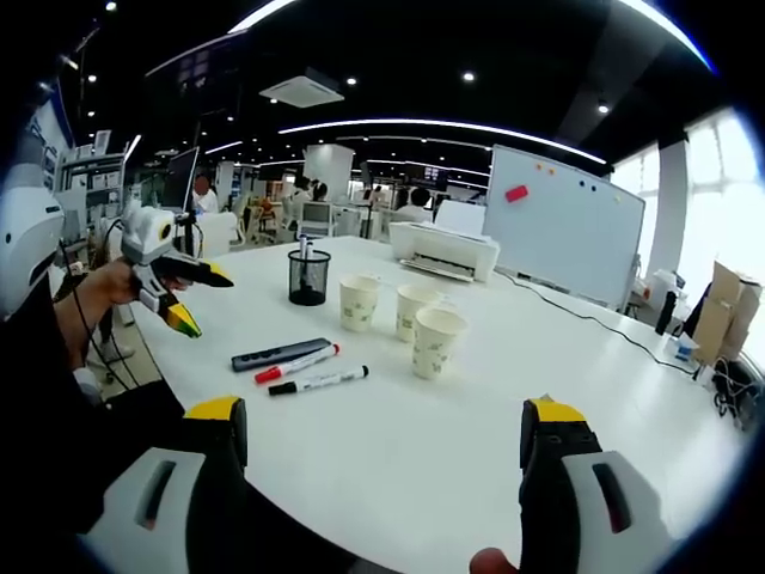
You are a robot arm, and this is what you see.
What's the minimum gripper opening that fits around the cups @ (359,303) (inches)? 2.4 inches
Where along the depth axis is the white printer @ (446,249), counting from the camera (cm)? 90.8 centimetres
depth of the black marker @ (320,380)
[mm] 287 millimetres
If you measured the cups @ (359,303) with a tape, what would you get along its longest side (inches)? 4.0 inches
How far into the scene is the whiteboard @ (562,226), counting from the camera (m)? 0.955 metres
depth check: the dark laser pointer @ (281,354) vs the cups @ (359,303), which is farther The cups
